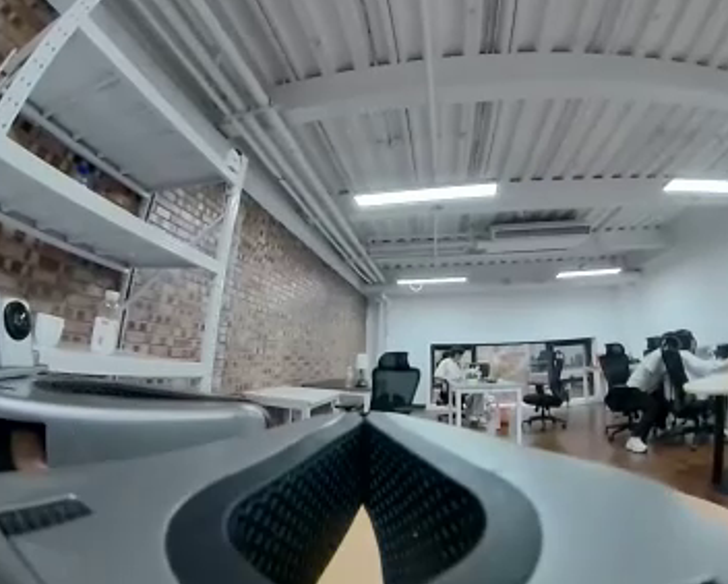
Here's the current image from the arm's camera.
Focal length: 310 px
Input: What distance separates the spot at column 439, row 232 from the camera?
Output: approx. 4.29 metres
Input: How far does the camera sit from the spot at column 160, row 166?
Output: approx. 1.16 metres
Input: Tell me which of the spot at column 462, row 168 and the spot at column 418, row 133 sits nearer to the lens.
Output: the spot at column 418, row 133
